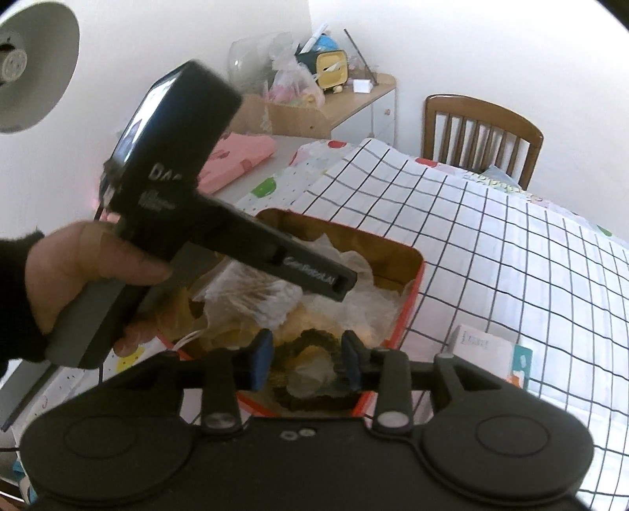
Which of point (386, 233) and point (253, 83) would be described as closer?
point (386, 233)

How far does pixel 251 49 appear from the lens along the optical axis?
58.6cm

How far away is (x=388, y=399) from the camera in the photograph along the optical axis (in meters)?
0.07

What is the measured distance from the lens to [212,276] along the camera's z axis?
0.25m

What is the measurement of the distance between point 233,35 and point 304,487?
956mm

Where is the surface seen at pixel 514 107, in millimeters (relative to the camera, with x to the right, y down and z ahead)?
(745, -582, 739)

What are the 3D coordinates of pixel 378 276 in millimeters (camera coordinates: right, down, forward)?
(74, 9, 302)

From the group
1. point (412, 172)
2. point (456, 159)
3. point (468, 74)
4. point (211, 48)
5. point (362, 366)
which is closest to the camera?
point (362, 366)

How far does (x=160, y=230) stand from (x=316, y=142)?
20.05 inches

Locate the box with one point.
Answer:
(409,311)

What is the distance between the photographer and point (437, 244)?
341 millimetres

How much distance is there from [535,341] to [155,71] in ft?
2.79

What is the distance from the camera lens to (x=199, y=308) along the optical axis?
0.822ft

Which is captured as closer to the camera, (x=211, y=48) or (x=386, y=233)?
(x=386, y=233)

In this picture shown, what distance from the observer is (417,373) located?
83 millimetres

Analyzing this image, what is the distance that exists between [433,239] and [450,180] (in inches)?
6.59

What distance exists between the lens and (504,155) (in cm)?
81.9

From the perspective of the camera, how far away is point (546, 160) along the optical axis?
0.79 metres
